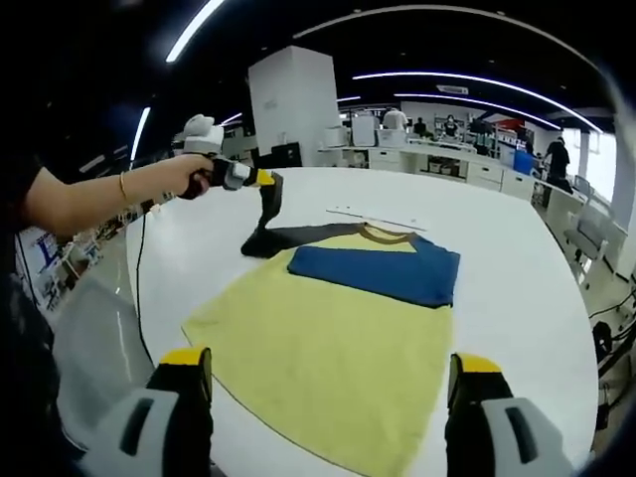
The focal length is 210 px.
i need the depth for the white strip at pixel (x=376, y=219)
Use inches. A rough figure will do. About 21 inches
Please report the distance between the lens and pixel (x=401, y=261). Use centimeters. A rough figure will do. About 36 centimeters
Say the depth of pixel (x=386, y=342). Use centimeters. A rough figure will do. About 24 centimeters
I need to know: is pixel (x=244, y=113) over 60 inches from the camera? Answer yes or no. Yes
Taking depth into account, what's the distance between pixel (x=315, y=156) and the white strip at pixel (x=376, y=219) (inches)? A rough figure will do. About 103 inches
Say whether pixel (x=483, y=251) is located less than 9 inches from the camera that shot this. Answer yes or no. No
